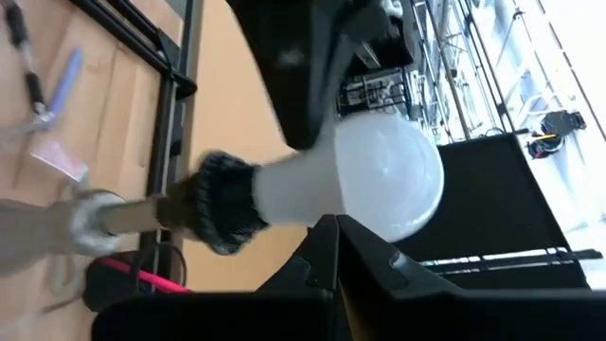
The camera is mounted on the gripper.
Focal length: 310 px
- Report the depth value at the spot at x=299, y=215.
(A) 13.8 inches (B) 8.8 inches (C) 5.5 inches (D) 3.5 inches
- C
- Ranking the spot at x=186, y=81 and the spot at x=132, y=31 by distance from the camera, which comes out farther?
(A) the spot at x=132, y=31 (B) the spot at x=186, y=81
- B
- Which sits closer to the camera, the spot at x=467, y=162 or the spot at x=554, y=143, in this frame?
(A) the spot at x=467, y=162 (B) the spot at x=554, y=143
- A
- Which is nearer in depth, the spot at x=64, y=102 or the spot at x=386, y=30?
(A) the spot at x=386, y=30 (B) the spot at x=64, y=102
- A
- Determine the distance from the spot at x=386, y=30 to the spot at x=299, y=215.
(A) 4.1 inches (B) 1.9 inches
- A
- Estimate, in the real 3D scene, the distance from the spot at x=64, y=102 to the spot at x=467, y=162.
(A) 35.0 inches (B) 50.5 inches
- B
